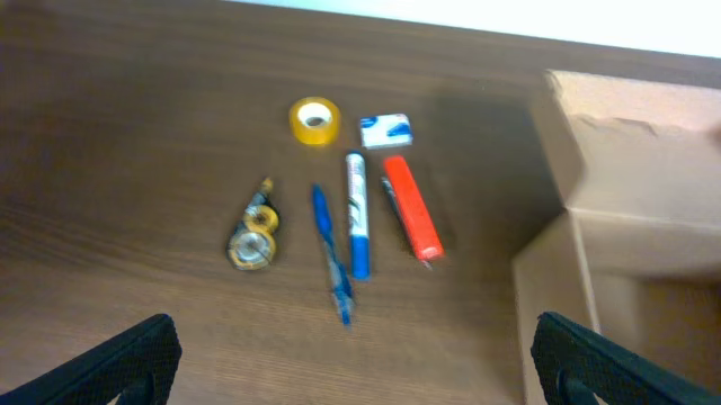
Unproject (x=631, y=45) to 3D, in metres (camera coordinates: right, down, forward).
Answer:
(0.393, -0.231, 0.526)

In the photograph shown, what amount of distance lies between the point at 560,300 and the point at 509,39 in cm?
40.7

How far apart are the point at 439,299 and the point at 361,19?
1.357 feet

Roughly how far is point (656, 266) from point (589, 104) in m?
0.157

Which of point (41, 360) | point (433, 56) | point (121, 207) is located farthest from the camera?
point (433, 56)

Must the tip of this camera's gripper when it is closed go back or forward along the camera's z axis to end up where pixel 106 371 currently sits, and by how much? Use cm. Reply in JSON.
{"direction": "back", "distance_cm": 2.7}

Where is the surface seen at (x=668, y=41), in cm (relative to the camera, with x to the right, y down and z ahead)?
(43.6, -23.1, 51.4)

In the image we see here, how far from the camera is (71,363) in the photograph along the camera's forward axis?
6.7cm

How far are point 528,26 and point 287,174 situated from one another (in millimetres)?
412

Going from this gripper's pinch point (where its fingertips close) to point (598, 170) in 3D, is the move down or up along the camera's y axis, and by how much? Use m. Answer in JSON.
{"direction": "up", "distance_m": 0.061}

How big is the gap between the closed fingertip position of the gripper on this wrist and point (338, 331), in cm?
23.1

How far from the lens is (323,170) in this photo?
39.5cm

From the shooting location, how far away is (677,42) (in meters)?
0.514

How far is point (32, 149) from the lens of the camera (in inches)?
15.50

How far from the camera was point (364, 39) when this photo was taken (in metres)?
0.508

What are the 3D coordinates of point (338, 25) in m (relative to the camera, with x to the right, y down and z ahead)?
(-0.032, -0.256, 0.521)

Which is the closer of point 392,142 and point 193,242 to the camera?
point 193,242

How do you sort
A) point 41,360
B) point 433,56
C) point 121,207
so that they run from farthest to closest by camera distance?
point 433,56
point 121,207
point 41,360

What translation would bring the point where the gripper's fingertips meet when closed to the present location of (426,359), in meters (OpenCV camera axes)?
(0.055, 0.096, 0.209)

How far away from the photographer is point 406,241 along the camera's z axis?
1.171ft

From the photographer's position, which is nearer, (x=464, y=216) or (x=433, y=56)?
(x=464, y=216)

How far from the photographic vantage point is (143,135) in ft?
1.341

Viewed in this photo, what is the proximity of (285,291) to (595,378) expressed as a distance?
283 mm

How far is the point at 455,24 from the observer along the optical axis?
531mm

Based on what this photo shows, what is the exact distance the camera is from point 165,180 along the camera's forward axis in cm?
38.0

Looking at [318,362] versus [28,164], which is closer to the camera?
[318,362]

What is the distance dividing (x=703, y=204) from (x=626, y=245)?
0.198 feet
